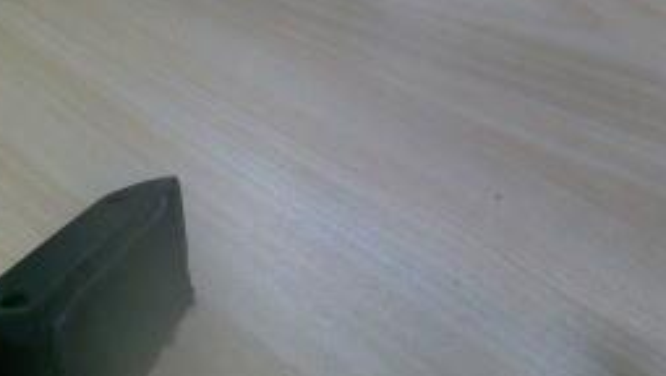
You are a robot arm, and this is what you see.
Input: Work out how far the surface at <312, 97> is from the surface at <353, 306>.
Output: The distance is about 68 mm.
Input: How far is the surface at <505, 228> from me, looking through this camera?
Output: That's 139 mm.
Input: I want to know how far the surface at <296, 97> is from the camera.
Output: Roughly 176 mm.
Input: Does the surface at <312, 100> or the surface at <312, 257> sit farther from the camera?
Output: The surface at <312, 100> is deeper.
